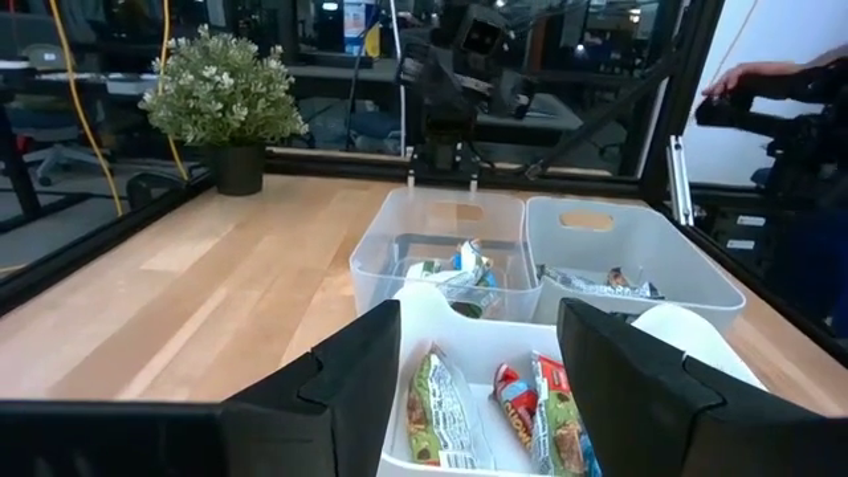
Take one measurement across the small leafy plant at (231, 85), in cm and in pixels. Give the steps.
Actual size ≈ 14.9 cm
Opposite edges: (214, 145), (246, 39)
Size in pixels = √((246 - 214)² + (145 - 39)²) = 111 px
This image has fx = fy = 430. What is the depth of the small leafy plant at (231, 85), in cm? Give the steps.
Depth = focal length · actual size / size in pixels = 430 · 14.9 / 111 = 57.7 cm
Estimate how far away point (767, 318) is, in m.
0.431
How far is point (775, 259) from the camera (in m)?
0.785
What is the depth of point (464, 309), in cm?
30.3
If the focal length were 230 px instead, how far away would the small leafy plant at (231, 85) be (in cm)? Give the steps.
Depth = focal length · actual size / size in pixels = 230 · 14.9 / 111 = 30.9 cm
